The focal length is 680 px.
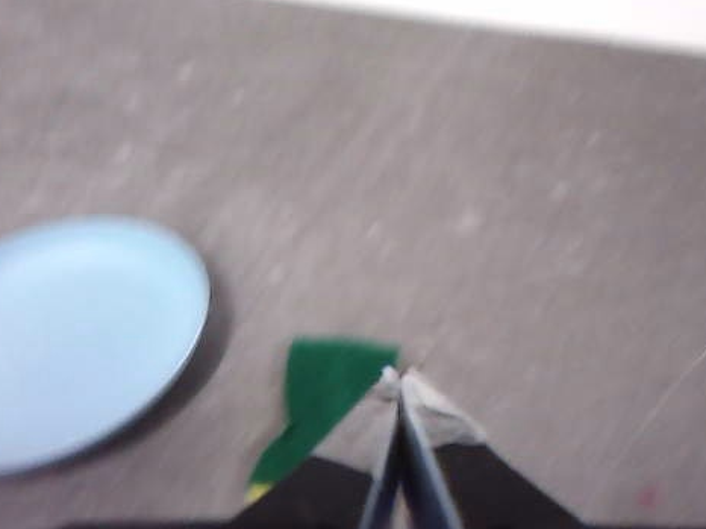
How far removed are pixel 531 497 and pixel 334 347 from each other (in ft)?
1.072

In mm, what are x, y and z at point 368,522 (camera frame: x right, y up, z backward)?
(2, -34, -90)

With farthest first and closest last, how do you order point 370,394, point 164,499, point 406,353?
point 406,353
point 164,499
point 370,394

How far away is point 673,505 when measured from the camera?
0.363 meters

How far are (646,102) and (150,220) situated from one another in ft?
1.563

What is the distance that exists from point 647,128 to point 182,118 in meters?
0.443

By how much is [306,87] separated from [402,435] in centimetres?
63.4

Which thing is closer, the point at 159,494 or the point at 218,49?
the point at 159,494

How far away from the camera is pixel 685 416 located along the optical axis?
40.2 cm

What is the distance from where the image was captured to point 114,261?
1.694 ft

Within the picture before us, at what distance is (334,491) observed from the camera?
0.286 ft

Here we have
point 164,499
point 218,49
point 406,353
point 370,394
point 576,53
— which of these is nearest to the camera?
point 370,394

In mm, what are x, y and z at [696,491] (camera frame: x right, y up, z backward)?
(189, -126, -367)

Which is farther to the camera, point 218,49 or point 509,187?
point 218,49

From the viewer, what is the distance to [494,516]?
80mm

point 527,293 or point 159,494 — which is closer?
point 159,494

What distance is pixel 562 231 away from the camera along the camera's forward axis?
0.528 metres

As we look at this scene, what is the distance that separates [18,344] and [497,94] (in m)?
0.477

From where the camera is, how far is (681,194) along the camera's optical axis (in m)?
0.550

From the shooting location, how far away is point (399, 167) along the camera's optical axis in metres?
0.601

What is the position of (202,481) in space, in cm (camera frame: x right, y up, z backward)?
(-8.5, -12.3, -39.6)

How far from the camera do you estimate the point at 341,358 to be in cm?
40.4

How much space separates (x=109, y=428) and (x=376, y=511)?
0.336 metres
